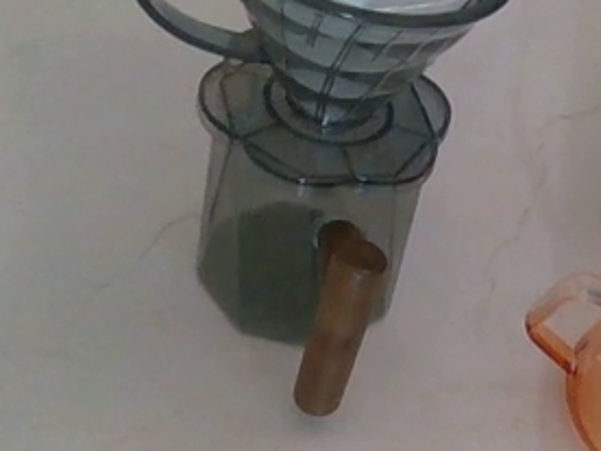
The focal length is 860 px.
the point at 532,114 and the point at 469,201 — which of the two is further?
the point at 532,114

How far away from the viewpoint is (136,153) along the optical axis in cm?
45.0

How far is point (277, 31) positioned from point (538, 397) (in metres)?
0.201

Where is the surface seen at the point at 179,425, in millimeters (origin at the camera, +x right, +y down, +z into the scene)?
(-48, 80, 345)

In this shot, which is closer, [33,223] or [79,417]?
[79,417]

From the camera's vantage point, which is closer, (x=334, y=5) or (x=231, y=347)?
(x=334, y=5)

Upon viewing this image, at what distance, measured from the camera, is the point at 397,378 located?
37.4 centimetres

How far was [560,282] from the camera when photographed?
42.1 cm

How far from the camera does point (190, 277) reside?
0.400 m

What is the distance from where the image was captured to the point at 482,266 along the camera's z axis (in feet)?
1.403

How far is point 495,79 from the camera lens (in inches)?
21.36

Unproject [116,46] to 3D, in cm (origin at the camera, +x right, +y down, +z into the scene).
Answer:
(-9.8, -9.6, 50.7)

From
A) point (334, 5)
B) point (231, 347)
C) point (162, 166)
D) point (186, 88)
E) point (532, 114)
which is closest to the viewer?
point (334, 5)

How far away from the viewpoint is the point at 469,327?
15.70 inches

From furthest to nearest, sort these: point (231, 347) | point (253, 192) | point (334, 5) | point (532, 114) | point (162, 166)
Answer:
point (532, 114), point (162, 166), point (231, 347), point (253, 192), point (334, 5)

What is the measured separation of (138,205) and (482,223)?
173mm

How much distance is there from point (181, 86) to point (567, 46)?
0.867ft

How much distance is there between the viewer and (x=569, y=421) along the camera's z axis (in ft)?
1.204

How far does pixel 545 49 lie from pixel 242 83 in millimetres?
313

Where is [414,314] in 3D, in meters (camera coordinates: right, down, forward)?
(0.054, 0.042, 0.400)

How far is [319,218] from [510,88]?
25.9cm

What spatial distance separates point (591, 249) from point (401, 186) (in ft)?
0.569

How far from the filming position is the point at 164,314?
1.256 ft
